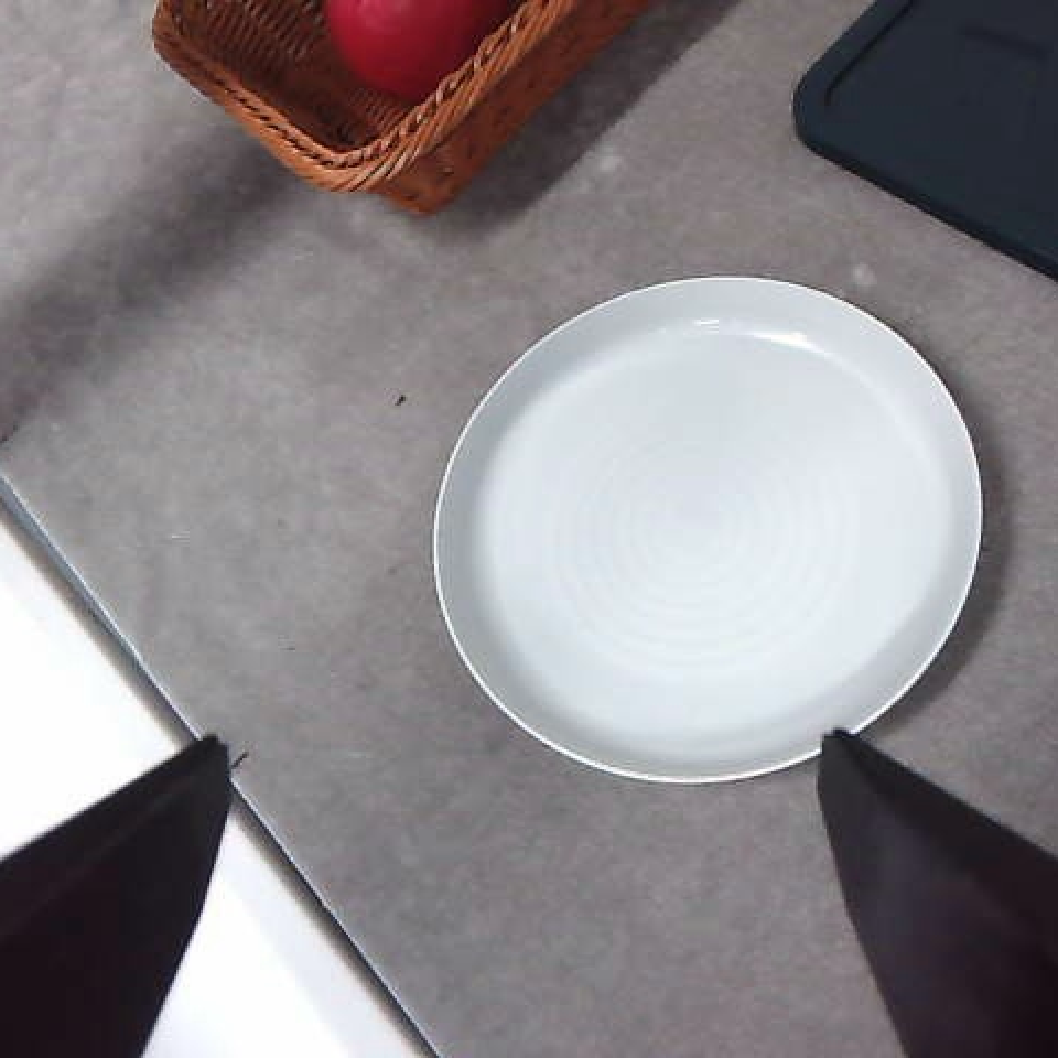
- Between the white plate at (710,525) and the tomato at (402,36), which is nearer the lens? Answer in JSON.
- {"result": "white plate"}
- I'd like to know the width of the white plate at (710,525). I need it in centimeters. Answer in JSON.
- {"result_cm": 18.4}
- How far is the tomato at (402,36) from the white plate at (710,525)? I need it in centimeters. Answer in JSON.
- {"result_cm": 24.6}
